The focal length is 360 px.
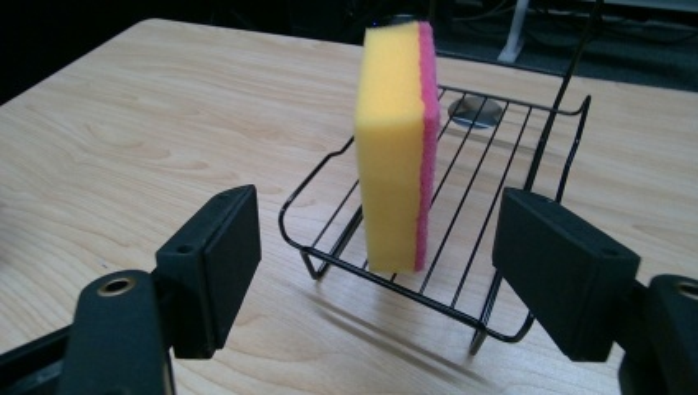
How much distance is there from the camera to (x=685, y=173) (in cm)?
26.6

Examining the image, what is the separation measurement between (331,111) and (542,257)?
308 millimetres

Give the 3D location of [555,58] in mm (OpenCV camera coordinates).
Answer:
(869, -583, 1490)

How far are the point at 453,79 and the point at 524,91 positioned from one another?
0.070 metres

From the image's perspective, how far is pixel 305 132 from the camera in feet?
1.142

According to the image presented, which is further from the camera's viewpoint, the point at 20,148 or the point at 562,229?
the point at 20,148

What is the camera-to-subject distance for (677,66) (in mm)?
1367

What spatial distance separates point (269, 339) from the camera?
0.223 metres

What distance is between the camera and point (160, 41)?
516mm

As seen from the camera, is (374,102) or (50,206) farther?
(50,206)

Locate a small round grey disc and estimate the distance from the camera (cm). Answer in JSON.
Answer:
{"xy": [476, 109], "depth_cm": 33.9}

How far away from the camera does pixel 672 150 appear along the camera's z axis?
0.926 feet

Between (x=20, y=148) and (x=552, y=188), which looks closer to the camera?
(x=552, y=188)

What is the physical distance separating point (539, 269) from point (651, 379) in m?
0.026

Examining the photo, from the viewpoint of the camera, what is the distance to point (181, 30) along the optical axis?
53.4 cm

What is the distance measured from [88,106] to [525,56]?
1609 mm

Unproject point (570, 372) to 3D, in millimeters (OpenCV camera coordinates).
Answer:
(120, 95, 192)

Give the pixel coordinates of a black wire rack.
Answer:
(486, 214)

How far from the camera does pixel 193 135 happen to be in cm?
36.7
